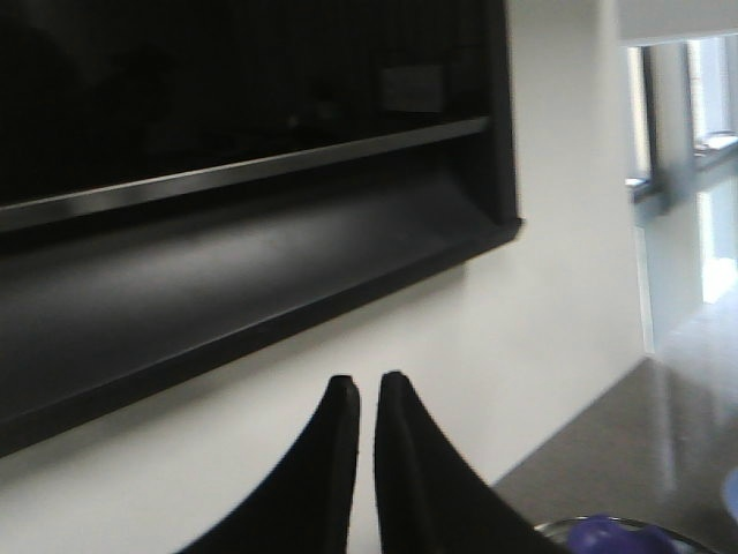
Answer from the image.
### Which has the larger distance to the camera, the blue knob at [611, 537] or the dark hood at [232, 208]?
the dark hood

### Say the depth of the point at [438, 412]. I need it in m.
0.618m

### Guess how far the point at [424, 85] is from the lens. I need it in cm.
51.0cm

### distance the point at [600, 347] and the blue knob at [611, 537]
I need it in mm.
531mm

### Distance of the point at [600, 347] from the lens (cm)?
83.5cm

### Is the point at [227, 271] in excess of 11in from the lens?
yes

